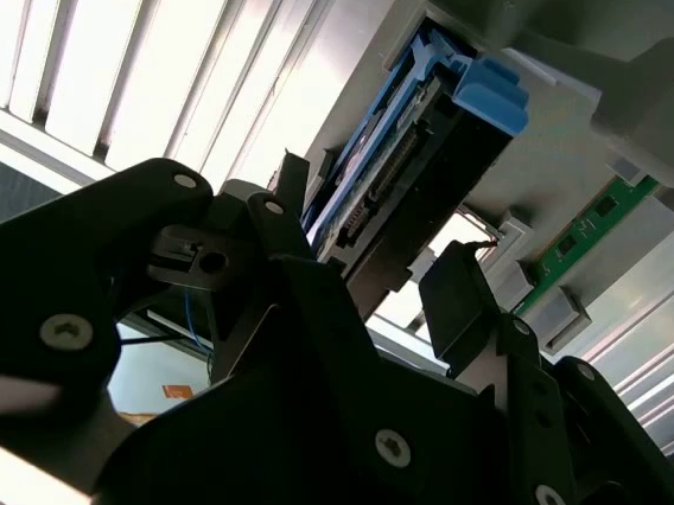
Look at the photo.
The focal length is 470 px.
camera depth of pixel [125, 422]: 6.4 cm.
nearer item, the disk located at [405, 168] vs pixel [140, 327]: The disk located at [405, 168].
viewer distance to pixel [545, 153]: 25.8 cm.
range to pixel [610, 371]: 33.8 cm.
larger camera distance pixel [100, 411] or pixel [546, 237]: Pixel [546, 237].
